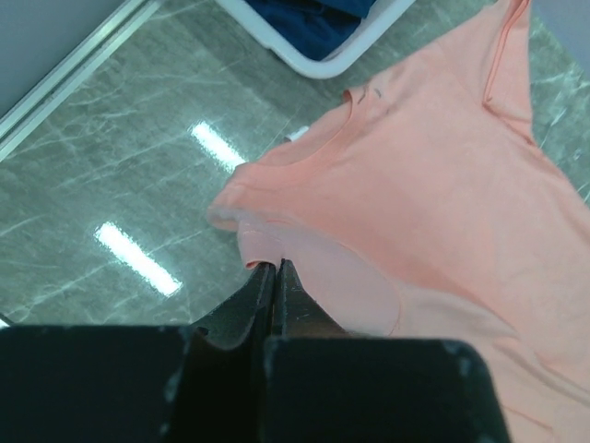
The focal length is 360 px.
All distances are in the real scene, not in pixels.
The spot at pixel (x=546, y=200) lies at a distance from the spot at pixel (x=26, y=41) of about 25.1 inches.
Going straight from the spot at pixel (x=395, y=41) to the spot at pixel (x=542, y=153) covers 9.8 inches.
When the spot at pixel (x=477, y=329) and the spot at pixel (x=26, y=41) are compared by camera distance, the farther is the spot at pixel (x=477, y=329).
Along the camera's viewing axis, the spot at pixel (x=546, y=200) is 18.9 inches out.
